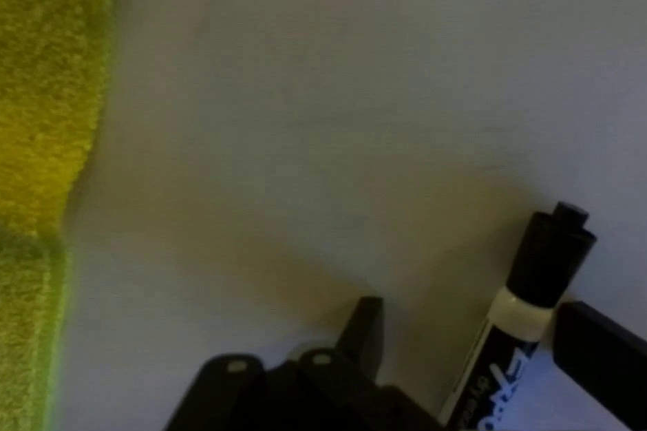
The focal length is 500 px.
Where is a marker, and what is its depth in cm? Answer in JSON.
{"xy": [557, 239], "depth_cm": 13.7}
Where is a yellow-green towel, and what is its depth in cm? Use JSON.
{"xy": [18, 47], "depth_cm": 13.3}
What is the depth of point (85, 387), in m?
0.180
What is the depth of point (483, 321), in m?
0.156
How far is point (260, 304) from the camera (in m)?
0.166
